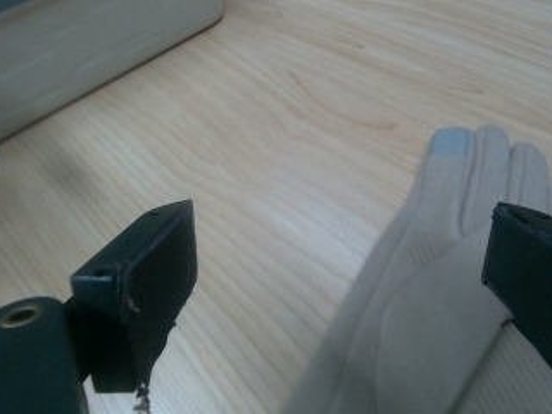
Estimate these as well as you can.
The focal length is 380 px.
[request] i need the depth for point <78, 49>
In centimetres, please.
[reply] Around 28.1 centimetres.
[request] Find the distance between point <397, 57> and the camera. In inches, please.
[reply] Maybe 10.8 inches.
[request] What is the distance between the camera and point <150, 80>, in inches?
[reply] It's 12.1 inches away.
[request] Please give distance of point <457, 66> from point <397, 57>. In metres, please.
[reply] They're about 0.043 metres apart.
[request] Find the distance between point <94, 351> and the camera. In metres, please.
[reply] Estimated at 0.068 metres.
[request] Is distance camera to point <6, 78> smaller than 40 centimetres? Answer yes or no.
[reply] yes
